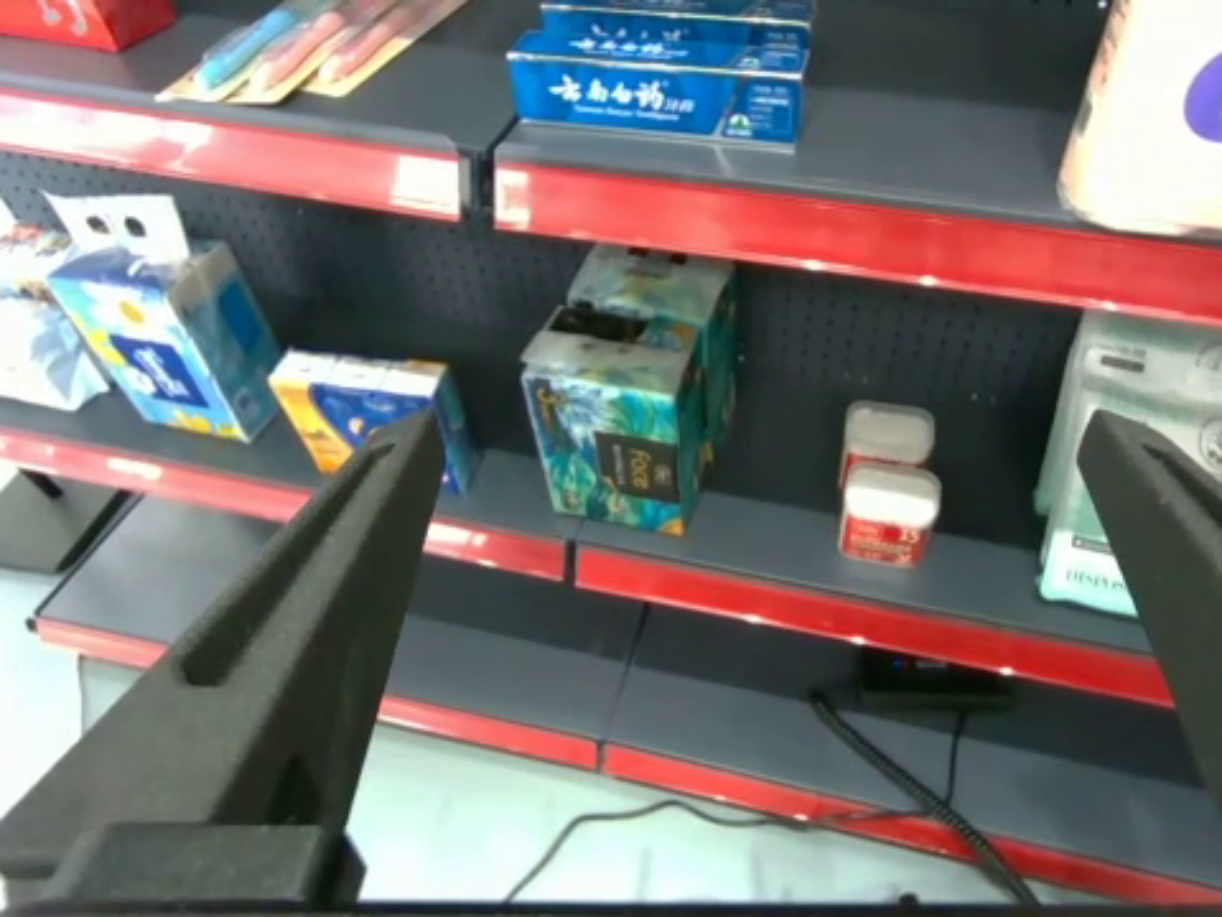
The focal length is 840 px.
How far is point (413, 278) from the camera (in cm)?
92.6
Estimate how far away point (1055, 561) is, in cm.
74.8
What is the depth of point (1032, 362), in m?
0.868
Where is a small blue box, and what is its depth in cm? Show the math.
Pixel: (673, 87)
Endpoints: (513, 78), (800, 97)
Apparent size = √((800 - 513)² + (97 - 78)²) = 288 px
True size ≈ 17.5 cm
Depth = focal length · true size / apparent size = 840 · 17.5 / 288 = 51.0 cm
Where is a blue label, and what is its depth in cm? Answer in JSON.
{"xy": [159, 373], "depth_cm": 77.6}
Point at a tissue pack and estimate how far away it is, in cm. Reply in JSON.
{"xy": [612, 373], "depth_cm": 66.3}
